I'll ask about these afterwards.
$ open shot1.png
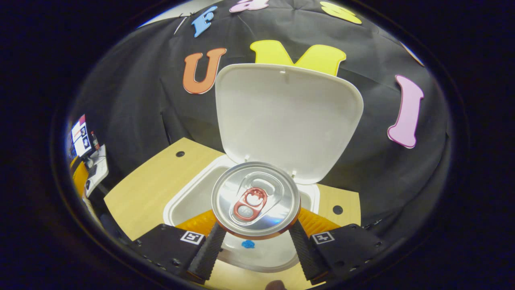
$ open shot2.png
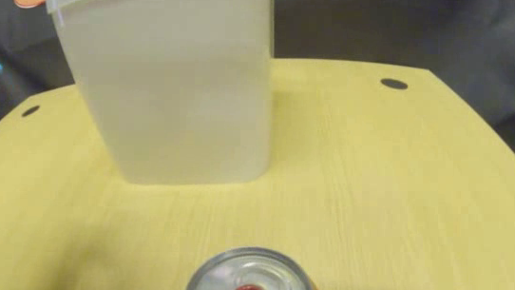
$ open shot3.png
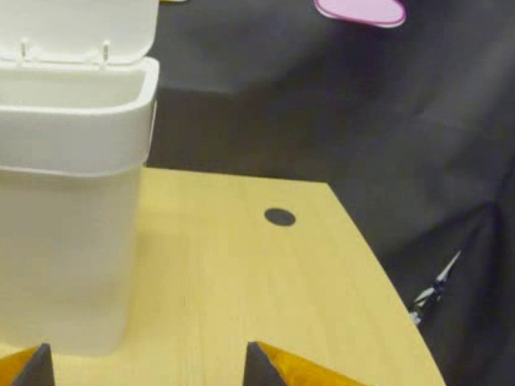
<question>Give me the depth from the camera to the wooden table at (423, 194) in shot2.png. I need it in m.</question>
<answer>0.291</answer>
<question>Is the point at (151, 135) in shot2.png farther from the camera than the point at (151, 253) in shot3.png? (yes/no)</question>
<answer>no</answer>
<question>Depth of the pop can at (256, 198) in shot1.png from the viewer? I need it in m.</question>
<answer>0.098</answer>
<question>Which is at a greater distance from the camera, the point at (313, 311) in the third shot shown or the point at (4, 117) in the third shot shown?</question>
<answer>point at (313, 311) in the third shot shown</answer>
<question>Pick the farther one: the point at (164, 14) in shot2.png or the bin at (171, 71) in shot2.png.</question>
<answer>bin at (171, 71) in shot2.png</answer>
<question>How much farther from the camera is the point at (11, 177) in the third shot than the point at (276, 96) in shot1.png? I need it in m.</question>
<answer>0.072</answer>
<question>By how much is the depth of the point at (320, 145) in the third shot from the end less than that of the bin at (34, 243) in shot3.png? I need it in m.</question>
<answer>0.091</answer>
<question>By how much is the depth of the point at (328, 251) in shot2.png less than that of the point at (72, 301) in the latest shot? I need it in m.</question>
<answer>0.054</answer>
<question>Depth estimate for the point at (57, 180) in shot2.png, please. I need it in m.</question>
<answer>0.358</answer>
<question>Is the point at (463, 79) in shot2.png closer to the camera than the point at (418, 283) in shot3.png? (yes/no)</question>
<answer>yes</answer>
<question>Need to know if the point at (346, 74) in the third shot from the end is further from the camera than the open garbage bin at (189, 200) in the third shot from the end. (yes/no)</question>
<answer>yes</answer>
